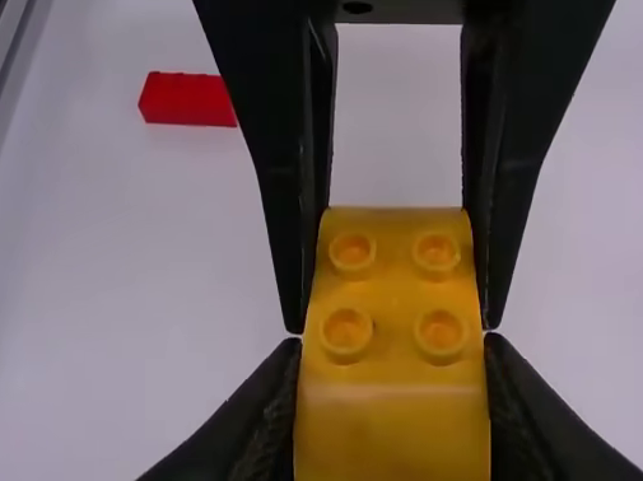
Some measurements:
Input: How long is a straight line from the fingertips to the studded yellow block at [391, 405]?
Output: 1.5 centimeters.
